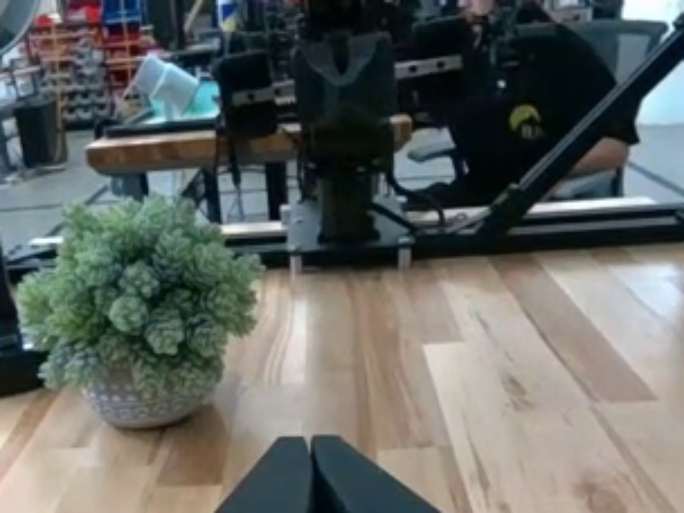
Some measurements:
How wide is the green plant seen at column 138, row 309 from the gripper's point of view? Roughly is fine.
I'd put it at 14 centimeters.
